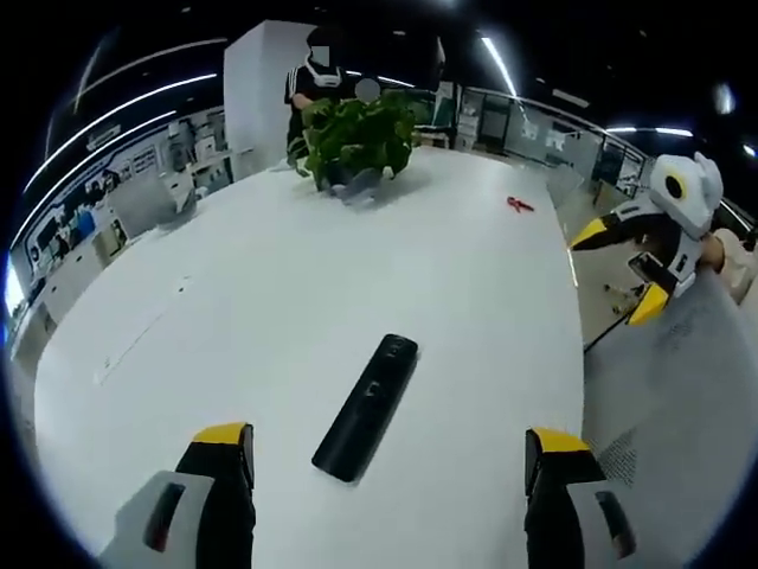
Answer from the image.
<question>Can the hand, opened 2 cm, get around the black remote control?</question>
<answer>no</answer>
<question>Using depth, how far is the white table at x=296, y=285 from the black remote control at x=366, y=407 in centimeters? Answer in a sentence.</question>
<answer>The real-world distance between the white table and the black remote control is approximately 20.5 cm.</answer>
